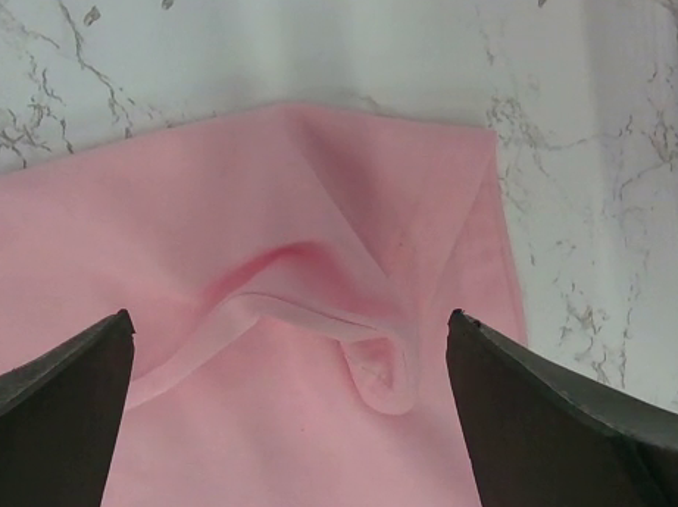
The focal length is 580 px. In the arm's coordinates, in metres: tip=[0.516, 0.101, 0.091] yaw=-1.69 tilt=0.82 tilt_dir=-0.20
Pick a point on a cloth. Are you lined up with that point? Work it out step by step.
Cloth: at (290, 252)
Spot straight below the gripper: (273, 294)
Error right in the image ~ 0.006 m
Error up in the image ~ 0.017 m
Image right, in the arm's axes = (cos(yaw), sin(yaw)) = (cos(-1.69), sin(-1.69)) = (-0.119, -0.993)
Image up, in the arm's axes = (-sin(yaw), cos(yaw)) = (0.993, -0.119)
Move = error right * image right + error up * image up = 0.006 * (-0.119, -0.993) + 0.017 * (0.993, -0.119) = (0.016, -0.008) m
Goal = tip + move = (0.516, 0.101) + (0.016, -0.008) = (0.532, 0.093) m
Distance to move = sqrt(0.016**2 + (-0.008)**2) = 0.018 m
Lined up (within 0.02 m)? 0.018 < 0.02, so yes
